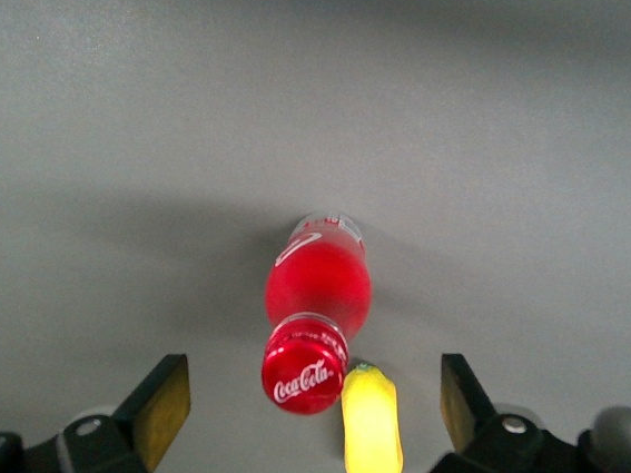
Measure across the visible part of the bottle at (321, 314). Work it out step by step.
Actual span: about 4.3 cm
Endpoints: (265, 295), (360, 328)
Span in pixels = sqrt((360 - 265)^2 + (328 - 295)^2) = 101 px
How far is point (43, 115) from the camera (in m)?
0.286
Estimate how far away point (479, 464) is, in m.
0.077
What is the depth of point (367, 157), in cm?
29.1
